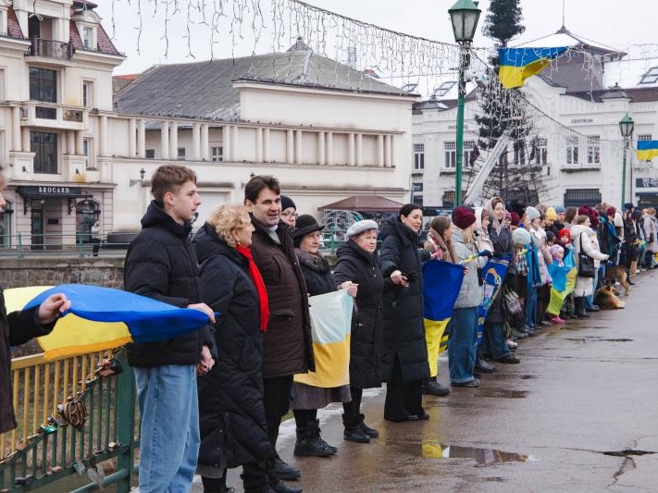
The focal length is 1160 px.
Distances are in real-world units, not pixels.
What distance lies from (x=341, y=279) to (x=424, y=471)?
1.77m

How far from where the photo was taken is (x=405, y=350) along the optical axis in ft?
33.1

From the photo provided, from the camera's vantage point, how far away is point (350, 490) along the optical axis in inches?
308

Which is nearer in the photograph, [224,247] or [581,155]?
[224,247]

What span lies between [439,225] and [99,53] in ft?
161

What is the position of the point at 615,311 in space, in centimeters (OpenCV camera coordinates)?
(532, 120, 2143)

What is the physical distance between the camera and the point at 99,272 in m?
40.1

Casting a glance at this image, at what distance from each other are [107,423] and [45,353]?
1.06 metres

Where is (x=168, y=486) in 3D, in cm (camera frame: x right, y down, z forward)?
(-90, 136, 652)

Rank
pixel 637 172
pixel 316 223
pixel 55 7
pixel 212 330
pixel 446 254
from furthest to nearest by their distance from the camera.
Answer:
pixel 637 172
pixel 55 7
pixel 446 254
pixel 316 223
pixel 212 330

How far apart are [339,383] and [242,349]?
6.51 feet

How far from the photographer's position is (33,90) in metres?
55.6

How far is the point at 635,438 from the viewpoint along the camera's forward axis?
9.59 meters

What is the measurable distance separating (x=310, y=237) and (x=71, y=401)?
2641 millimetres

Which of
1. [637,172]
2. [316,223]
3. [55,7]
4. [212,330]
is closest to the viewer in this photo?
[212,330]

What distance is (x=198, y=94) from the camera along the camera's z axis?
6927cm

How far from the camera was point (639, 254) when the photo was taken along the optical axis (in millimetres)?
32389

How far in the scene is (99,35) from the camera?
194ft

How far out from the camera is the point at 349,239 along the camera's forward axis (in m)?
9.49

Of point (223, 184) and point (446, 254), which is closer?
point (446, 254)

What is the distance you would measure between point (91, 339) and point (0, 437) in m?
0.72

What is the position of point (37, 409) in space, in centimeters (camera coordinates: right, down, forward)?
(-163, 91, 645)

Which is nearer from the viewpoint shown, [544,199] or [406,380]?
[406,380]
